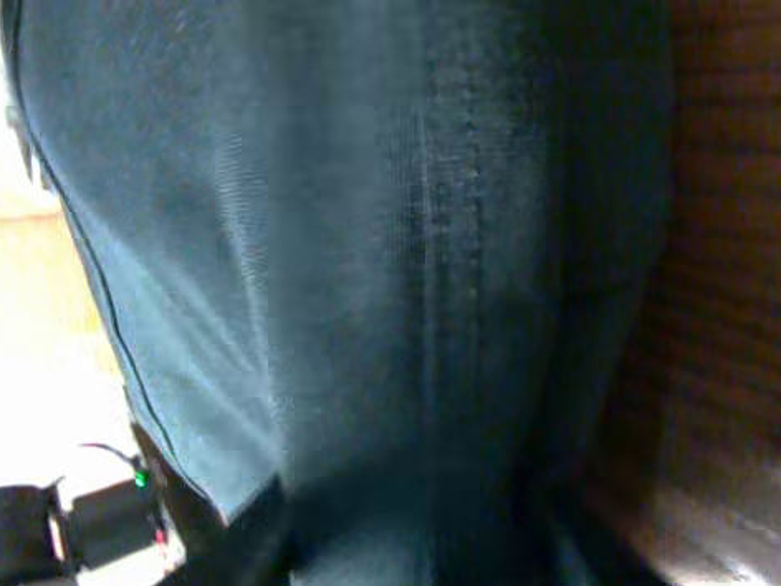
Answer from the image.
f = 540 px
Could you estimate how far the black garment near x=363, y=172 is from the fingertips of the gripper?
6 centimetres
